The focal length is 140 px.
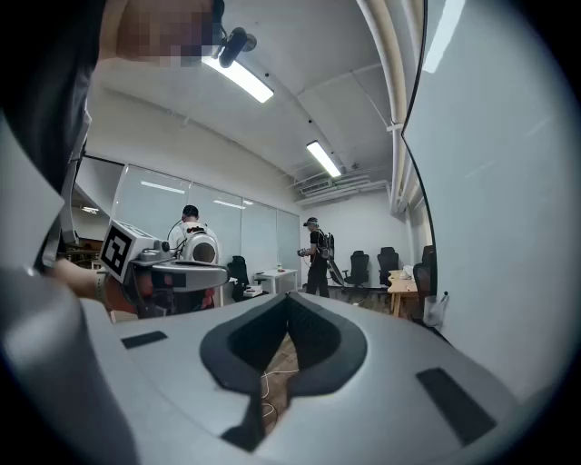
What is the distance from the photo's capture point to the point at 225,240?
97.09 inches

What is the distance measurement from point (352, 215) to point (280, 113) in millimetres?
3066

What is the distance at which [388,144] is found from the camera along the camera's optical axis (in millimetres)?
2227

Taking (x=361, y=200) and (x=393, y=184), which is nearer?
(x=393, y=184)

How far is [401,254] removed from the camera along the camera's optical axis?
8.926 ft

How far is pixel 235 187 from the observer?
274.1 cm

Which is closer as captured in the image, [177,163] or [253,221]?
[177,163]

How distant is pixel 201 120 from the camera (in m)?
1.843

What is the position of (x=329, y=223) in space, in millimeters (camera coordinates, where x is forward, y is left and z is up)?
(4070, -1259, 124)

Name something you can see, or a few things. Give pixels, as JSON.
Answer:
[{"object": "wood floor", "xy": [273, 382]}]

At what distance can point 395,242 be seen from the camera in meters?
2.865

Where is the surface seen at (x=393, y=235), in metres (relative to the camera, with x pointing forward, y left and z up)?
(2.918, -2.608, -0.193)

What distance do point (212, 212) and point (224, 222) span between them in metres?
0.295

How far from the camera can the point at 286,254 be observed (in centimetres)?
378.9

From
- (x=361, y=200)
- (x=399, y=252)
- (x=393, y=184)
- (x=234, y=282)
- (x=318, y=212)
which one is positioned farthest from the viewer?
(x=318, y=212)

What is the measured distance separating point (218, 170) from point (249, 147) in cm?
88.1

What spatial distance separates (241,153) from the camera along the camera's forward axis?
2886 millimetres

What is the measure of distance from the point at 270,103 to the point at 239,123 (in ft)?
2.339
